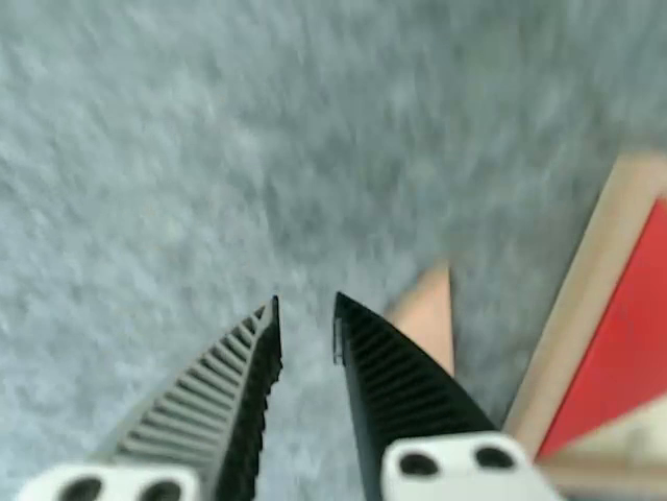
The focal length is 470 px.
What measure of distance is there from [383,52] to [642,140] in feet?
0.25

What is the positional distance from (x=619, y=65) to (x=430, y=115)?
1.98 inches

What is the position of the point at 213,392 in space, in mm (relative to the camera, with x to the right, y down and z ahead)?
(-23, 27, 92)

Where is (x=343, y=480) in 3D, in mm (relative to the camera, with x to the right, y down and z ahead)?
(4, 83, 175)

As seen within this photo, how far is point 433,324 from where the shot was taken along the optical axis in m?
0.14

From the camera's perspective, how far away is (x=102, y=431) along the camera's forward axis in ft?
0.55

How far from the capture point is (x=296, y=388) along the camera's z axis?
6.26 inches

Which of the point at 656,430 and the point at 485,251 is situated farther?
the point at 656,430

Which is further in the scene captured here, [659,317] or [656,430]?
[656,430]

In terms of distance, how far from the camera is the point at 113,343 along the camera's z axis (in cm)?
15.3

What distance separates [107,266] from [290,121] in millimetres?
71

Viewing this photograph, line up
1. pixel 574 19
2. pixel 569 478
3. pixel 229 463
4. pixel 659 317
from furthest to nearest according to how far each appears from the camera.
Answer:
pixel 569 478 → pixel 659 317 → pixel 574 19 → pixel 229 463

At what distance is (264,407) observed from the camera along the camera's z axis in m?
0.10

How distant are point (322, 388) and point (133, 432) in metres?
0.08

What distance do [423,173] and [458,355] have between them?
0.202 ft

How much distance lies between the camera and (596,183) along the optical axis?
13.4cm

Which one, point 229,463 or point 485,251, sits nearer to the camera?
point 229,463

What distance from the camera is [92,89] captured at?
0.414ft

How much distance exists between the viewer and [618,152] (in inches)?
5.18

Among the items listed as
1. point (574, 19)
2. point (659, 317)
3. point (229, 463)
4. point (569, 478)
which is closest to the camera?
point (229, 463)

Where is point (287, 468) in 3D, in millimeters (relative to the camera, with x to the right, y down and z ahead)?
(-17, 78, 173)

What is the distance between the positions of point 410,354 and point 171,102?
0.09 meters

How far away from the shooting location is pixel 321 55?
0.12 metres
